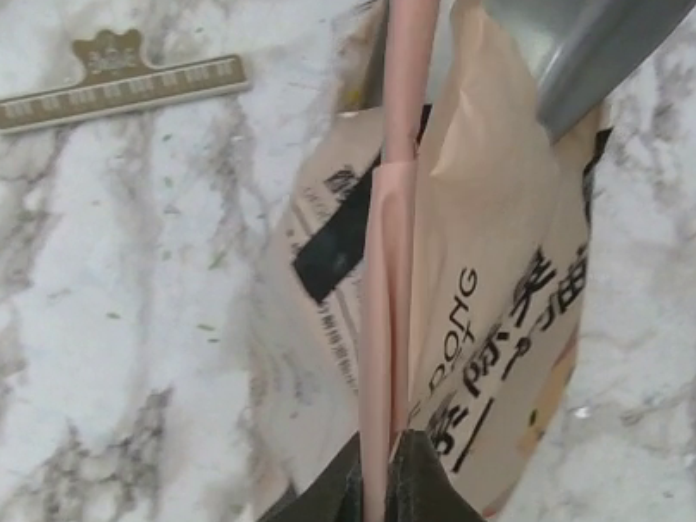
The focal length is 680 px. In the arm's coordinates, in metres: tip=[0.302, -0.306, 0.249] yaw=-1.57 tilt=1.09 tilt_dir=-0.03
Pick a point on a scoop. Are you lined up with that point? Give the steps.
Scoop: pixel (588, 7)
Spot straight below the gripper: (383, 483)
Offset right in the image ≈ 0.052 m
Offset up in the image ≈ 0.113 m
Image right, in the arm's axes = (cos(yaw), sin(yaw)) = (cos(-1.57), sin(-1.57)) = (0.001, -1.000)
Image up, in the arm's axes = (-sin(yaw), cos(yaw)) = (1.000, 0.001)
Move = offset right × image right + offset up × image up = 0.052 × (0.001, -1.000) + 0.113 × (1.000, 0.001) = (0.113, -0.052) m
New position = tip + move = (0.302, -0.306) + (0.113, -0.052) = (0.415, -0.358) m
Distance to move = √(0.113² + (-0.052)²) = 0.124 m
Lined up (within 0.02 m)? 0.124 ≥ 0.02, so no
